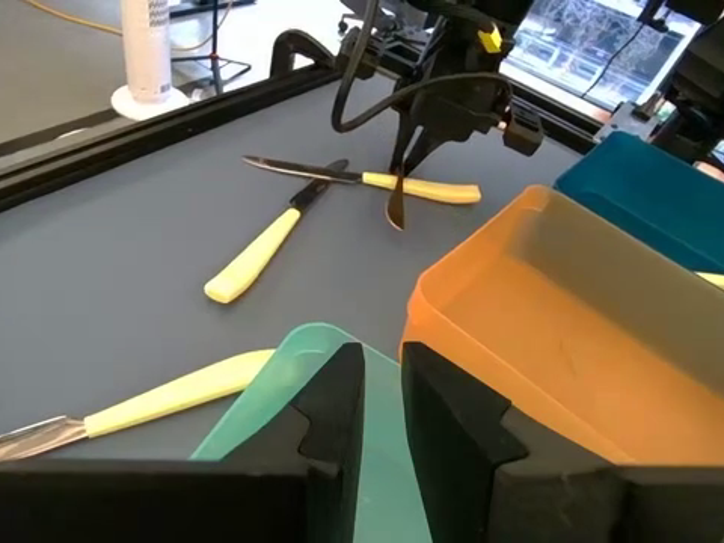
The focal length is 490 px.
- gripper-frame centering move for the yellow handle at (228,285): 7.9 centimetres to the left; 5.7 centimetres down.
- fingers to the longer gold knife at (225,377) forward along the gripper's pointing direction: 14.0 centimetres.
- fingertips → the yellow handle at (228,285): 22.0 centimetres.
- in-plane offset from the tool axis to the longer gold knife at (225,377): 7.2 centimetres to the left; 9.1 centimetres down.
